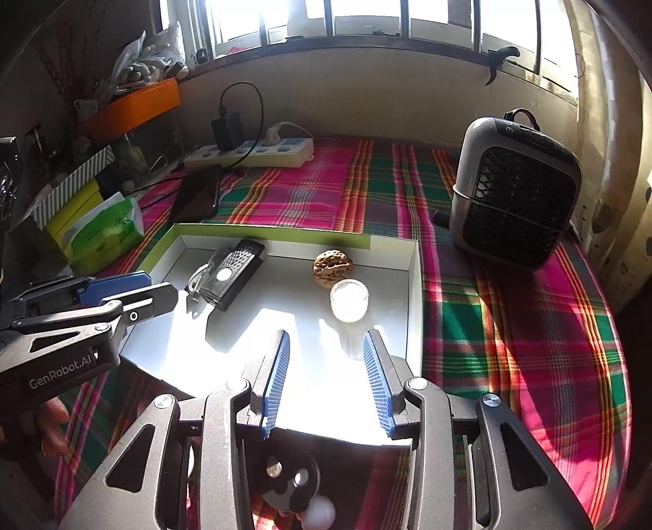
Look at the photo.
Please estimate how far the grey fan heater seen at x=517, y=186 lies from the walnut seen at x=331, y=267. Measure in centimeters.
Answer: 16.7 centimetres
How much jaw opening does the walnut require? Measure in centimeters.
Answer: 3.0 centimetres
